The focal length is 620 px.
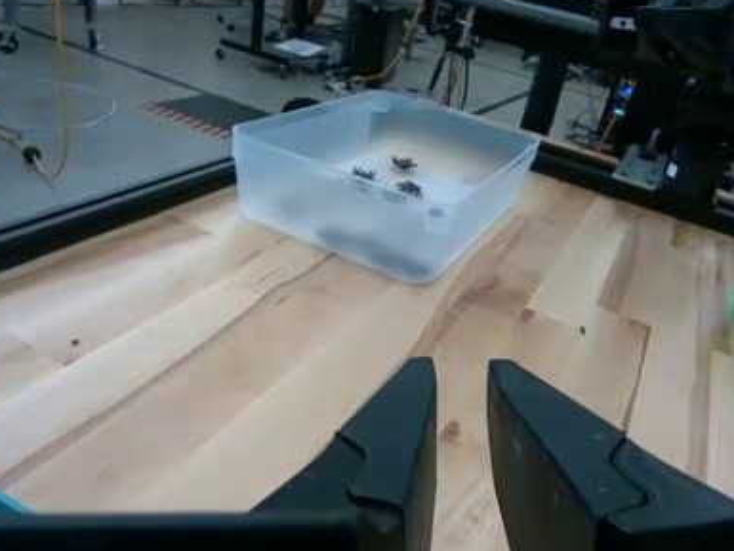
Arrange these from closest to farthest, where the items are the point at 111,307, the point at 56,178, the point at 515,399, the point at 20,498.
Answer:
the point at 515,399 < the point at 20,498 < the point at 111,307 < the point at 56,178

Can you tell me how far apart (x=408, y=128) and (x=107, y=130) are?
266.8 cm

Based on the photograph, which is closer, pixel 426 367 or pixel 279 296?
pixel 426 367

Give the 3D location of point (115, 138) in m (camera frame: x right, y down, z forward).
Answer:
(-1.143, -0.626, 2.892)

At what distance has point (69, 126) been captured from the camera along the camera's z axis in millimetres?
2915

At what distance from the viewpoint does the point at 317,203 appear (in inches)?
17.53

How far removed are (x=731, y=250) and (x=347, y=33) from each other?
414.4 centimetres

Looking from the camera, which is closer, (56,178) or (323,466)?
(323,466)

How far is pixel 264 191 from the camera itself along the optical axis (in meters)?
0.465

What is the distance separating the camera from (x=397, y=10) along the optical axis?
13.944 ft

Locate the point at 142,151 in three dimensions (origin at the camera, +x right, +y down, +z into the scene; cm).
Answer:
(-99.3, -55.0, 280.7)

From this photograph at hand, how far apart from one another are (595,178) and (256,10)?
13.634 ft

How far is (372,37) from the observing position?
13.968 feet

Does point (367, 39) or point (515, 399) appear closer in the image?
point (515, 399)

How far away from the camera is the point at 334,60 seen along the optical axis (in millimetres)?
4502

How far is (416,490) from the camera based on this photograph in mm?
66

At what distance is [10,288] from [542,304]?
0.341 m

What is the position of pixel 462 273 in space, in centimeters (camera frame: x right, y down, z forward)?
(7.3, -0.1, 46.7)

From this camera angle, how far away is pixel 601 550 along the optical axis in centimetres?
5.9

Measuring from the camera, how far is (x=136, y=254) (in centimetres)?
41.7

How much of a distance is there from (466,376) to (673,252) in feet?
1.078

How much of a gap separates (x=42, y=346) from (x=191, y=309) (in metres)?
0.079

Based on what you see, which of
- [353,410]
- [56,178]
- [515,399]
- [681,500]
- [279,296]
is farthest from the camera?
[56,178]
